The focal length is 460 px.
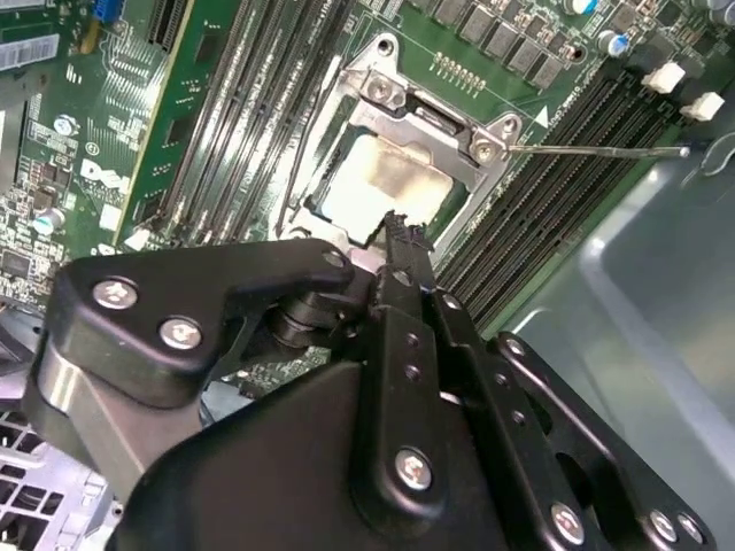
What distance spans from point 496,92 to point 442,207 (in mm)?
48

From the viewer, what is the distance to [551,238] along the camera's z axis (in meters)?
0.202

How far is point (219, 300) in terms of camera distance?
0.080m

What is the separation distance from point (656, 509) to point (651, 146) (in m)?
0.148

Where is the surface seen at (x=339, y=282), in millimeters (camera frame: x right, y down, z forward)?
(-6, 2, 109)

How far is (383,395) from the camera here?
74mm

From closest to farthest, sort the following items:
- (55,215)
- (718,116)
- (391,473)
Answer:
1. (391,473)
2. (718,116)
3. (55,215)

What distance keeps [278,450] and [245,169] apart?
0.140 meters

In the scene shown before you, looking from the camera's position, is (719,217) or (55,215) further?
(55,215)

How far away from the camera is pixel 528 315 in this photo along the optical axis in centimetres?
22.1

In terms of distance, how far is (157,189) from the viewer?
17.0cm

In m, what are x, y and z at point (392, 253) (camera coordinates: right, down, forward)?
(0.008, -0.006, 0.141)

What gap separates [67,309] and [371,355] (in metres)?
0.051

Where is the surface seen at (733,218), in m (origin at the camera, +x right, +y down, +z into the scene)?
(0.124, -0.018, 0.152)

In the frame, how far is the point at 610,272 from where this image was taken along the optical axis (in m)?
0.190

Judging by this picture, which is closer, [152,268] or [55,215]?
[152,268]

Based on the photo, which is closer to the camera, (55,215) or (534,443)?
(534,443)

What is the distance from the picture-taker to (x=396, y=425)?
6.9 centimetres

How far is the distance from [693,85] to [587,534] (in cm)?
15.6

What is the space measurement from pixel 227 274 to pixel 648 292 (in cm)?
15.6

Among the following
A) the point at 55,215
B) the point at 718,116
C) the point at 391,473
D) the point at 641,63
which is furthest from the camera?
the point at 55,215

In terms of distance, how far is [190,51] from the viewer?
0.444 feet

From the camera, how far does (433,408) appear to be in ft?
0.254
